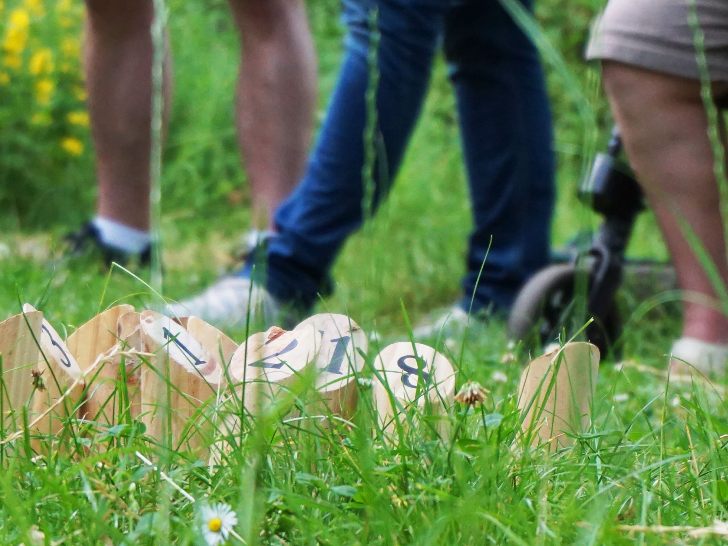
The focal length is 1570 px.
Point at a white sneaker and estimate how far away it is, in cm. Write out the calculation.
Location: (230, 304)
Edge pixels: (166, 305), (280, 304)
Span in pixels = sqrt((280 - 166)^2 + (305 - 304)^2) = 114 px
Actual span ≈ 16.2 cm
Depth = focal length * actual span / span in pixels = 1570 * 16.2 / 114 = 223.1 cm
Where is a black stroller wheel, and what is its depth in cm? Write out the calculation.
Location: (558, 311)
Edge pixels: (516, 300), (621, 328)
Span in pixels = sqrt((621 - 516)^2 + (328 - 300)^2) = 109 px
Actual span ≈ 15.0 cm
Depth = focal length * actual span / span in pixels = 1570 * 15.0 / 109 = 216.1 cm
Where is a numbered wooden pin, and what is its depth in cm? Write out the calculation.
Location: (177, 385)
Edge pixels: (163, 315), (189, 449)
Span in pixels = sqrt((189 - 163)^2 + (449 - 315)^2) = 136 px
Actual span ≈ 11.9 cm
Depth = focal length * actual span / span in pixels = 1570 * 11.9 / 136 = 137.4 cm
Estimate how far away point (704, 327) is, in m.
1.993
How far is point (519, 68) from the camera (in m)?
2.433
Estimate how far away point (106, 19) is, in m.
2.623
